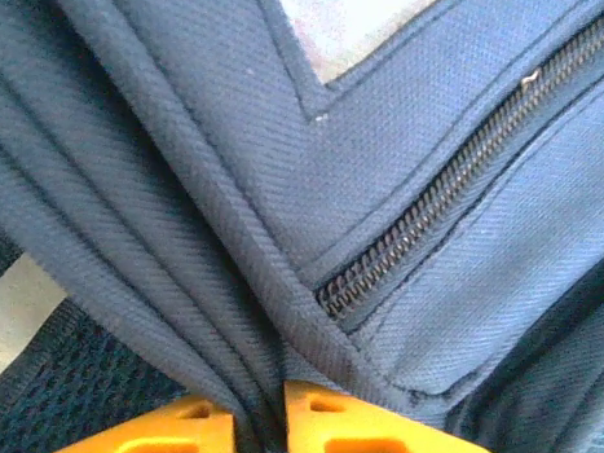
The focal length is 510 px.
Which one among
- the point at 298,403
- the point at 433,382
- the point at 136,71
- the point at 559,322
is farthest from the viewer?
the point at 559,322

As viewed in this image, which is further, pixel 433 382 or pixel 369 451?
pixel 433 382

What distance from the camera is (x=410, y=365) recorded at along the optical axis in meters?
0.103

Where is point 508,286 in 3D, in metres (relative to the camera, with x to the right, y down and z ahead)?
(0.044, 0.013, 0.113)

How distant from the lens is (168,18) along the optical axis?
2.45 inches

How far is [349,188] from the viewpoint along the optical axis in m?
0.090

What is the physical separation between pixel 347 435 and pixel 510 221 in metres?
0.062

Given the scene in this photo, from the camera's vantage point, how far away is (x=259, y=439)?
0.085 meters

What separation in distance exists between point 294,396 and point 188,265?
0.029 m

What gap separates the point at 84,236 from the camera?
2.57 inches

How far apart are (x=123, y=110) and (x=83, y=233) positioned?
0.017 meters

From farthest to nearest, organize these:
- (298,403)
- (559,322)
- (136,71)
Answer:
(559,322), (298,403), (136,71)

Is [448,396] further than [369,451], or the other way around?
[448,396]

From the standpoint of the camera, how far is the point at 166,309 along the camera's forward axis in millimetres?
72

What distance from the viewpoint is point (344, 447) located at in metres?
0.073

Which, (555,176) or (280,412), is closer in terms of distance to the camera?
(280,412)

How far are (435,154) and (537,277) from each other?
0.126 feet

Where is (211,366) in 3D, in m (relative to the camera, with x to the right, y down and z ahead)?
(-0.014, 0.022, 0.078)

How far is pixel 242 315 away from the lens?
8.0cm

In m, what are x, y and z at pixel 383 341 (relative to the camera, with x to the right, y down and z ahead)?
(0.015, 0.022, 0.097)

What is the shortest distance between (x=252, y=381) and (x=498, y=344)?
0.060 m

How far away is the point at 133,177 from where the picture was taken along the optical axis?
0.218ft
